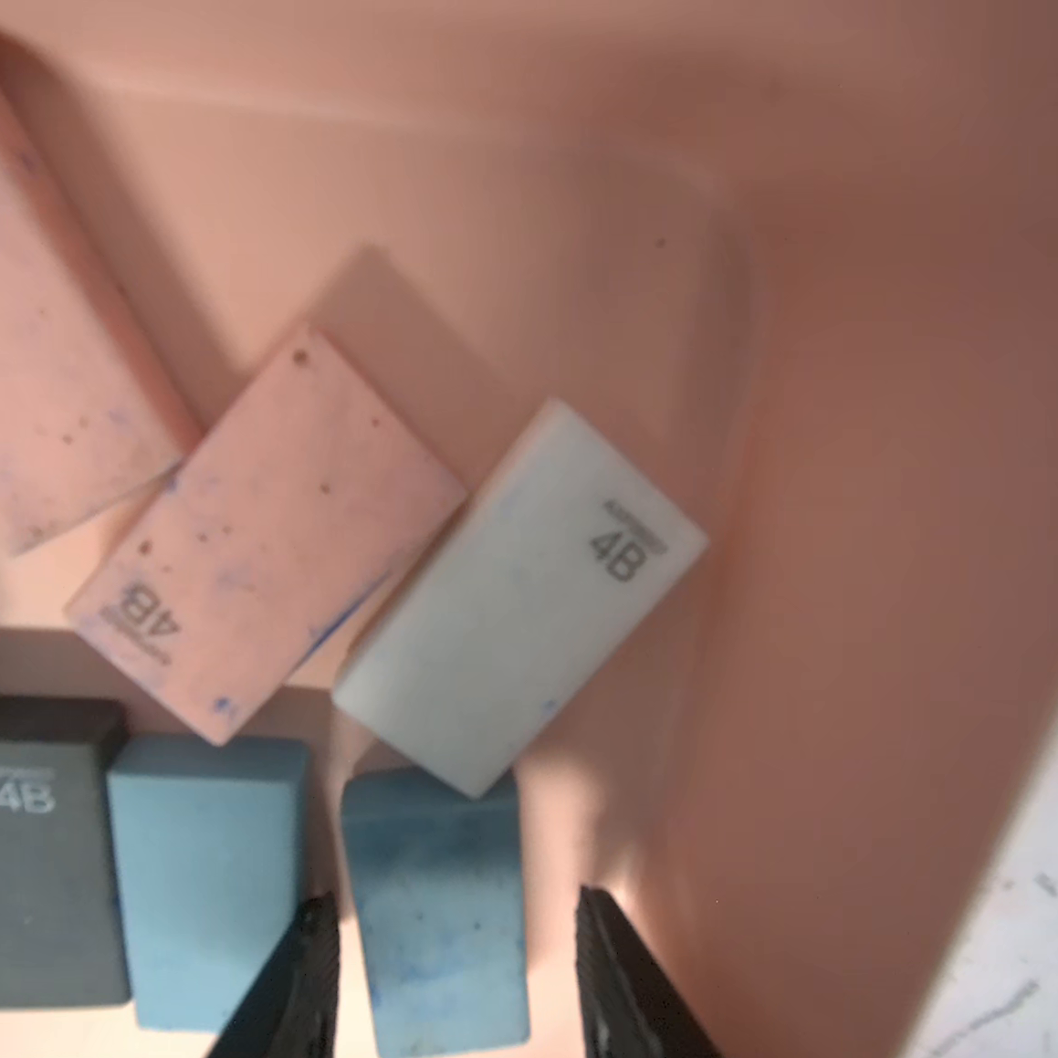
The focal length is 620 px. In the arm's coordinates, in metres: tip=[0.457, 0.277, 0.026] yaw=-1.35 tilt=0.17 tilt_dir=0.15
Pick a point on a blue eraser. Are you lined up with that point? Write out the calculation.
Blue eraser: at (434, 928)
Going straight down, the gripper lands at: (443, 915)
Gap right in the image ~ -0.001 m
Gap up in the image ~ 0.001 m
Image right, in the arm's axes = (cos(yaw), sin(yaw)) = (cos(-1.35), sin(-1.35)) = (0.219, -0.976)
Image up, in the arm's axes = (-sin(yaw), cos(yaw)) = (0.976, 0.219)
Move = gap right * image right + gap up * image up = -0.001 * (0.219, -0.976) + 0.001 * (0.976, 0.219) = (0.001, 0.001) m
Goal = tip + move = (0.457, 0.277) + (0.001, 0.001) = (0.458, 0.278) m
Length of the move = sqrt(0.001**2 + 0.001**2) = 0.001 m
Lined up (within 0.02 m)? 0.001 < 0.02, so yes
